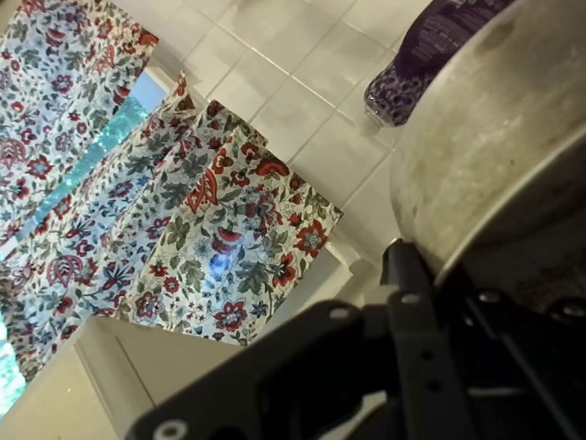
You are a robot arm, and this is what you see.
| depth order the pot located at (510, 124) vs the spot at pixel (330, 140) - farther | the spot at pixel (330, 140) |
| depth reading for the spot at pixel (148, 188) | 69.4 centimetres |
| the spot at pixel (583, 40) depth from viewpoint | 10.7 centimetres |
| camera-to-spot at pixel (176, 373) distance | 35.4 centimetres |
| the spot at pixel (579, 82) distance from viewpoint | 10.3 centimetres |
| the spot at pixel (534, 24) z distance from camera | 11.9 centimetres |
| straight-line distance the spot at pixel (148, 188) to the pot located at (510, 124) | 62.8 centimetres |
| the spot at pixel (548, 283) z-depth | 21.0 centimetres |
